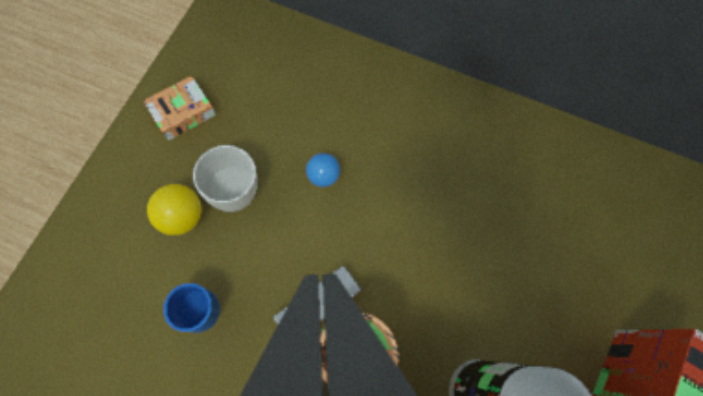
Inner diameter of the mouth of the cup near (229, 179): 63 mm
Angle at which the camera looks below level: 70 degrees
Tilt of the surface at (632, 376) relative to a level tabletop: 90 degrees
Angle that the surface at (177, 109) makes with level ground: 1 degree
